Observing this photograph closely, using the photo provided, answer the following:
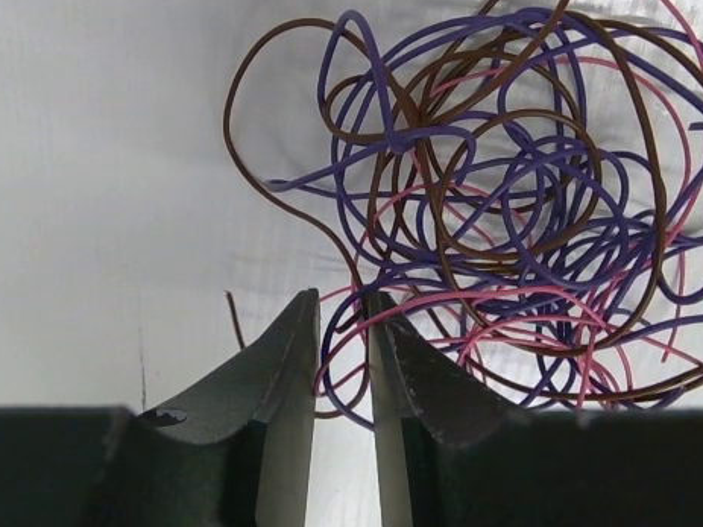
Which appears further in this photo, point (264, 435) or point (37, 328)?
point (37, 328)

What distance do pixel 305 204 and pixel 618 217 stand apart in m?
0.091

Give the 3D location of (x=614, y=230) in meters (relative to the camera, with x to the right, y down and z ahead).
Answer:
(0.076, -0.010, 0.172)

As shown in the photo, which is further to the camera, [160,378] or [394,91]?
[160,378]

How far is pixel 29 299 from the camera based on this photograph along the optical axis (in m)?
0.219

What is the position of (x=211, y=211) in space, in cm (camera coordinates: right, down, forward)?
(-4.5, -1.7, 19.1)

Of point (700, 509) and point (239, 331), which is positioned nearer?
point (700, 509)

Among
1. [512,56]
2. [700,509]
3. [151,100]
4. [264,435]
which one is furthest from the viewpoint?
[151,100]

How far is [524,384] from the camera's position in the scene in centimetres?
21.5

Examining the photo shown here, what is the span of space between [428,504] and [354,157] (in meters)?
0.126

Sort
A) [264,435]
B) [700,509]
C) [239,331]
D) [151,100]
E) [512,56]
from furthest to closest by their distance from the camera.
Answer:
[239,331]
[151,100]
[512,56]
[264,435]
[700,509]

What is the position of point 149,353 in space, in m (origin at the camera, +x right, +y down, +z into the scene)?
(-0.076, 0.034, 0.225)

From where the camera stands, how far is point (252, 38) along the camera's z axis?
0.529 ft

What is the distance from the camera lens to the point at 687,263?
182 mm

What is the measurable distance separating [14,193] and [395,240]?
0.128 meters

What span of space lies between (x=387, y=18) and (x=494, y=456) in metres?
0.142

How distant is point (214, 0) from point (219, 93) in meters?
0.025

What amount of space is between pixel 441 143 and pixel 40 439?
14.8 centimetres

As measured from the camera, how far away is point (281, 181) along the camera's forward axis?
18.2 cm

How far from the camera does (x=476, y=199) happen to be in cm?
17.2

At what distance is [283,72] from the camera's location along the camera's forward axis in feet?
0.541

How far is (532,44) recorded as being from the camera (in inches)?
5.52

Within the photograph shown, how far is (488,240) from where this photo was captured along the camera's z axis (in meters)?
0.183
